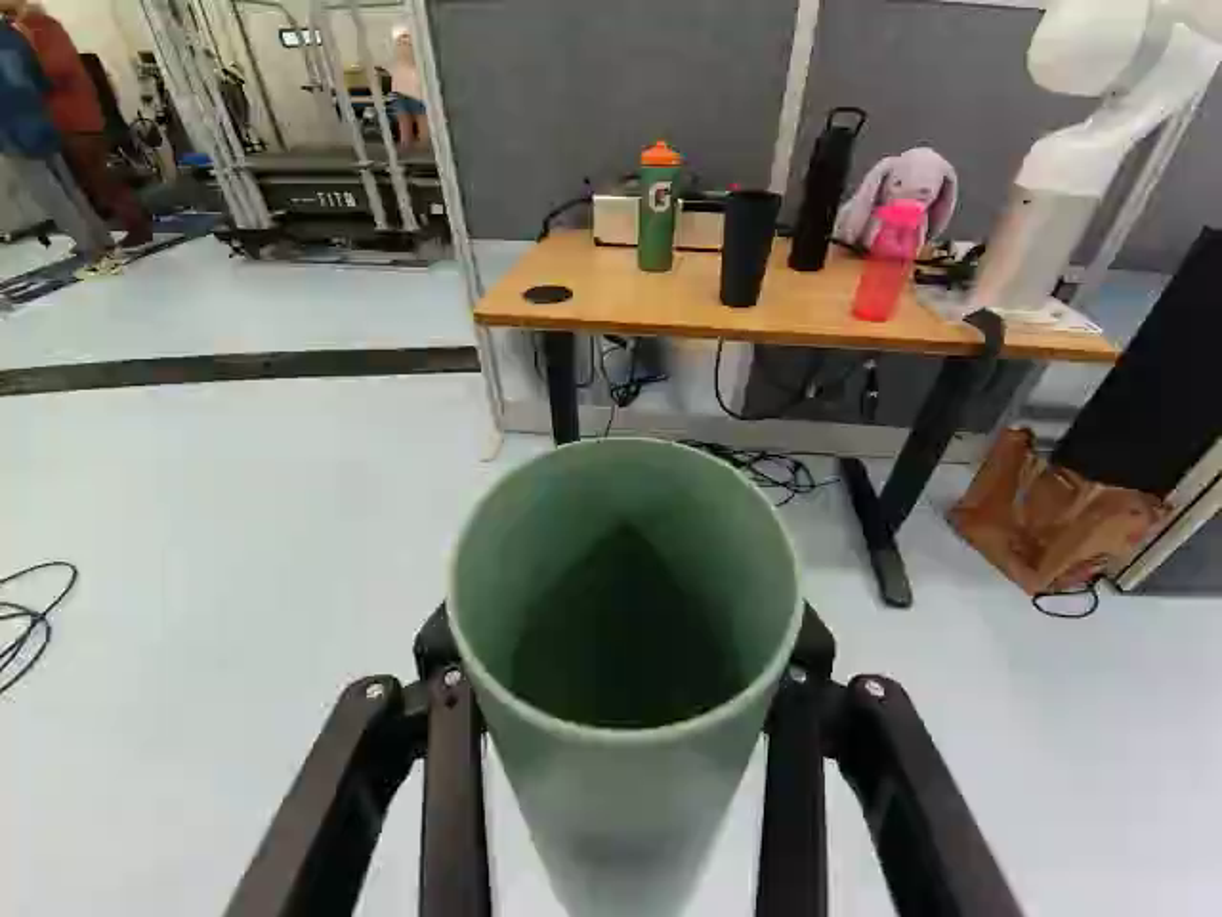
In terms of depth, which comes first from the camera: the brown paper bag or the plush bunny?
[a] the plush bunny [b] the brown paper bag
a
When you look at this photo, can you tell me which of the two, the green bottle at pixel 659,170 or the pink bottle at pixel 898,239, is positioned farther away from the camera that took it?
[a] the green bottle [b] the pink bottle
a
